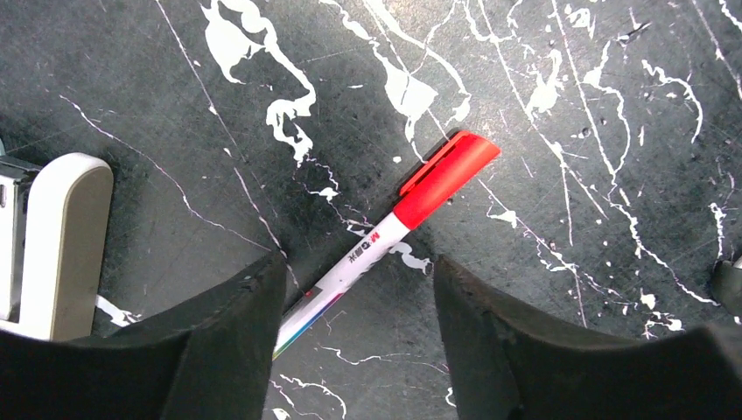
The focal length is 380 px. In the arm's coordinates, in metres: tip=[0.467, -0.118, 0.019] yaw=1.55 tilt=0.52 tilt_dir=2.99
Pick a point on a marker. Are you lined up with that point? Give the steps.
Marker: pixel (390, 234)
Where the gripper would land: (358, 258)
Offset right in the image: about 0.012 m
Offset up in the image: about 0.014 m
Image right, in the arm's axes = (cos(yaw), sin(yaw)) = (cos(1.55), sin(1.55)) = (0.021, 1.000)
Image up, in the arm's axes = (-sin(yaw), cos(yaw)) = (-1.000, 0.021)
Move = offset right * image right + offset up * image up = 0.012 * (0.021, 1.000) + 0.014 * (-1.000, 0.021) = (-0.014, 0.012) m
Goal = tip + move = (0.467, -0.118) + (-0.014, 0.012) = (0.453, -0.106) m
Distance to move = sqrt((-0.014)^2 + 0.012^2) = 0.018 m
Lined up (within 0.02 m)? 0.018 < 0.02, so yes
